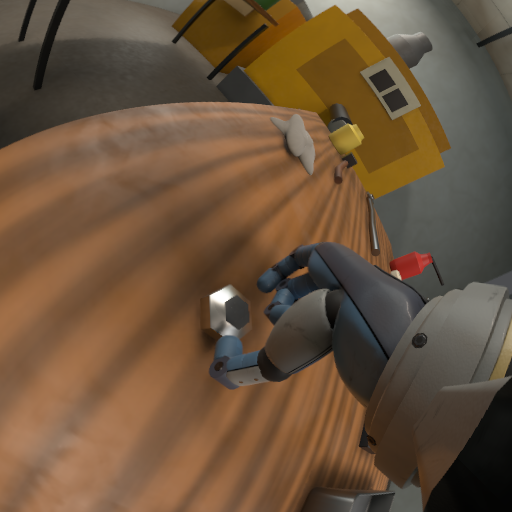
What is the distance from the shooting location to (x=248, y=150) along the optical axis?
266mm

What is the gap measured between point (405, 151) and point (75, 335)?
2.46m

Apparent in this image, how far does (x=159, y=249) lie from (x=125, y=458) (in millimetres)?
132

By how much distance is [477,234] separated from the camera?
9.382 ft

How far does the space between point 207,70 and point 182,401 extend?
3021mm

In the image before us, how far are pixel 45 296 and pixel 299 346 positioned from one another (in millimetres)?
123

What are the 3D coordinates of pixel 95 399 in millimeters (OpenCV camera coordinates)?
(-81, 72, 74)

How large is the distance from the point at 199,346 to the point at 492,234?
551.4 centimetres

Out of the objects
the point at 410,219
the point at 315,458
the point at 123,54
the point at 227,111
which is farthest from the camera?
the point at 410,219

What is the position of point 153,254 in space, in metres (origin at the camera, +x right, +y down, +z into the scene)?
(-0.065, -0.001, 0.131)

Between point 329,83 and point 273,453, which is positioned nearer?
point 273,453

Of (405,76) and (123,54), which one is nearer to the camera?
(123,54)

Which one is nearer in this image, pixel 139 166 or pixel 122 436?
pixel 122 436

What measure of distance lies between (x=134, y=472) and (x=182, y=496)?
0.04 metres

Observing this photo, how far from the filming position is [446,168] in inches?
103.97

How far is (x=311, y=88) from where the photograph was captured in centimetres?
168.5

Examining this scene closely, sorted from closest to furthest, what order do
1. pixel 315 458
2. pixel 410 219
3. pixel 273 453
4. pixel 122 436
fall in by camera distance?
pixel 122 436 → pixel 273 453 → pixel 315 458 → pixel 410 219

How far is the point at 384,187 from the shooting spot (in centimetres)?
196.1

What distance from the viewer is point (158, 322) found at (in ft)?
0.39

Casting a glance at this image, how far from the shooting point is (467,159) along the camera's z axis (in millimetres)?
2333

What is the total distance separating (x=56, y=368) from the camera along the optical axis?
66 mm

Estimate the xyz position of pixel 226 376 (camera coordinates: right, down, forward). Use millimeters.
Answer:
(-14, 59, 97)

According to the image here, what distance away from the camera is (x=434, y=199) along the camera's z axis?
3043 millimetres
